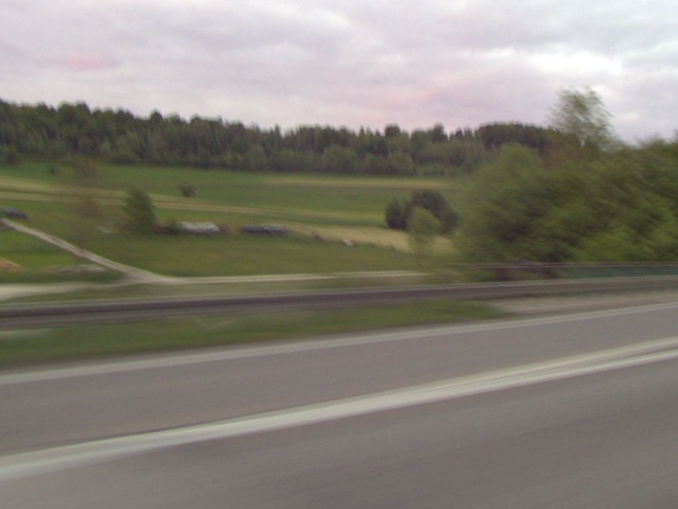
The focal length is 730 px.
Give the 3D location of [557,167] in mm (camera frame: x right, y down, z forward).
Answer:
(16180, -6130, 54400)

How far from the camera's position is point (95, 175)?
72990mm

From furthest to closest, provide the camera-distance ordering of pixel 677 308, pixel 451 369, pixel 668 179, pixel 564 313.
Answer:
pixel 668 179
pixel 677 308
pixel 564 313
pixel 451 369

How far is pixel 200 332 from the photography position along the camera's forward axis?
12139 millimetres

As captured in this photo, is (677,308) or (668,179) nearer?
(677,308)

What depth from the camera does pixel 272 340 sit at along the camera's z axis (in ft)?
40.4

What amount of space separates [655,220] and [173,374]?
43.0 m

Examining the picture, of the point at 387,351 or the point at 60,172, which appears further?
the point at 60,172

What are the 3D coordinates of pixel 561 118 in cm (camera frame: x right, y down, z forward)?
(1932, -1137, 6391)

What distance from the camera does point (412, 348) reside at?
11.5 meters

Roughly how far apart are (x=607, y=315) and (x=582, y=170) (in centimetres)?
3538

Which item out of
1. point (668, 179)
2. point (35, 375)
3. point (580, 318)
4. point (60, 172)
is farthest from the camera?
point (60, 172)

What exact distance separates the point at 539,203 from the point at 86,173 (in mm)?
45641

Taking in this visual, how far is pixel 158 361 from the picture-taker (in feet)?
32.8

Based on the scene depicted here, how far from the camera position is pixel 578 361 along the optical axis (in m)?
10.3

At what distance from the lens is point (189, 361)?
32.8 feet

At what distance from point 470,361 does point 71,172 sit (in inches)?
2807

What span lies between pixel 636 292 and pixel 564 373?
18.1 metres

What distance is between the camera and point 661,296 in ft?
80.1

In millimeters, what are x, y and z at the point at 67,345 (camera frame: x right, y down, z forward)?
(-3868, 1252, 10451)

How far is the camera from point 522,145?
64288 millimetres

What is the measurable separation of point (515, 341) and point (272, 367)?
4929 mm

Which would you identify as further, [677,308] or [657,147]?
[657,147]
